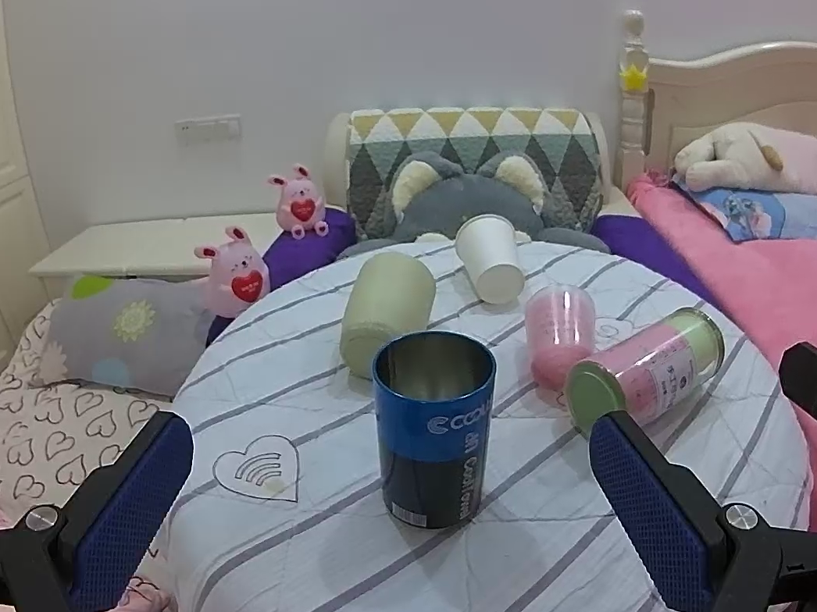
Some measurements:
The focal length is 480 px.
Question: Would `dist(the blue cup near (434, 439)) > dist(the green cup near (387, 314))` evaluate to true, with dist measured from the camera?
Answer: no

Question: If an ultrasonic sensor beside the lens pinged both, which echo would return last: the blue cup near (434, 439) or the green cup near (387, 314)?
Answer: the green cup

